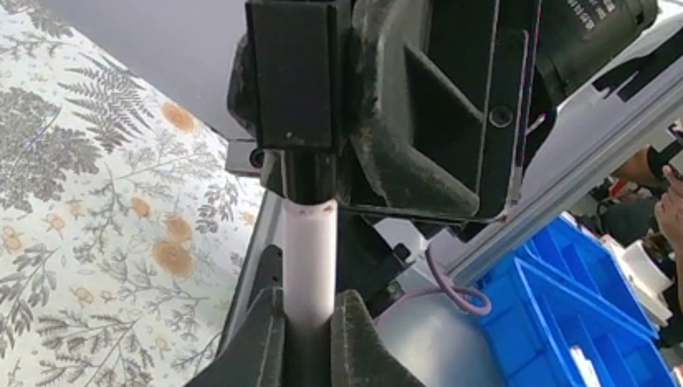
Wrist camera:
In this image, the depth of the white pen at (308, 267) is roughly 119 mm.
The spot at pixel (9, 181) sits 539 mm from the camera.
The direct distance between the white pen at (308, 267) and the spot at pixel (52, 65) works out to 639 mm.
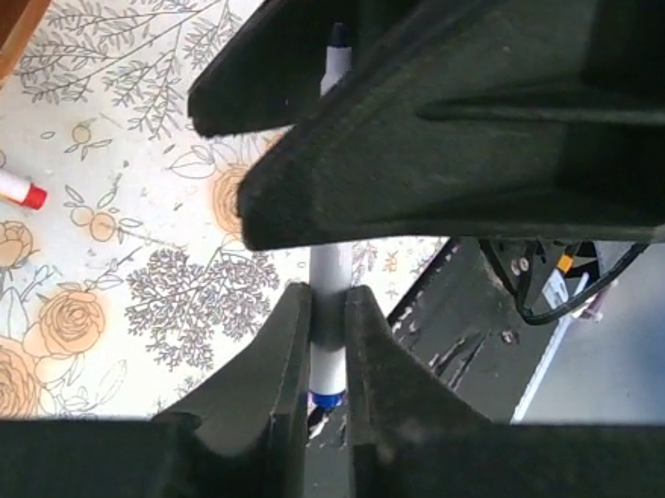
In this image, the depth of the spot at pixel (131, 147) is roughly 301 mm.
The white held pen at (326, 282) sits 130 mm from the camera.
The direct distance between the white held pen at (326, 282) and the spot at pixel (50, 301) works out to 178 mm.
